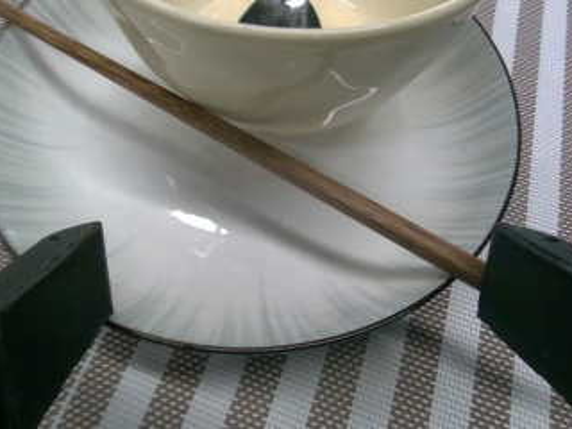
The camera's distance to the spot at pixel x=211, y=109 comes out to eleven centimetres.
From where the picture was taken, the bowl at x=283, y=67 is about nine centimetres away.
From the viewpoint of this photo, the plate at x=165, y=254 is twelve centimetres away.
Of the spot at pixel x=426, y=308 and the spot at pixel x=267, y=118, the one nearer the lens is the spot at pixel x=267, y=118.
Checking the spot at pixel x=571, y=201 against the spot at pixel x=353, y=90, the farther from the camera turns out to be the spot at pixel x=571, y=201.
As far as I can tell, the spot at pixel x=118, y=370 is twelve centimetres from the camera.
